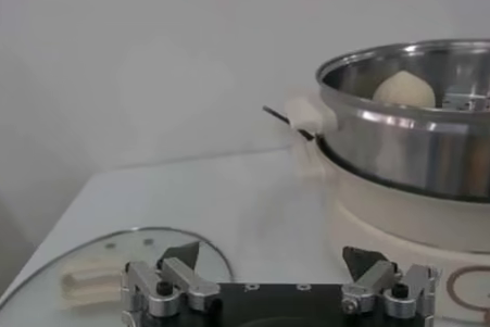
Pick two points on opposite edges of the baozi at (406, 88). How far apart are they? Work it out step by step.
Physical span ≈ 5.9 cm
Opposite edges: (380, 85), (433, 91)
Apparent span = √((433 − 380)² + (91 − 85)²) = 53 px
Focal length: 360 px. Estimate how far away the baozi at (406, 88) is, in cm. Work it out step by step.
Distance = focal length × physical span / apparent span = 360 × 5.9 / 53 = 40.1 cm
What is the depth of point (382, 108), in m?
0.269
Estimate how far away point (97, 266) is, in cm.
38.3
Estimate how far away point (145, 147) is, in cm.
70.3
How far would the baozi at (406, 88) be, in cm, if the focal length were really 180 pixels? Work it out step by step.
Distance = focal length × physical span / apparent span = 180 × 5.9 / 53 = 20.0 cm
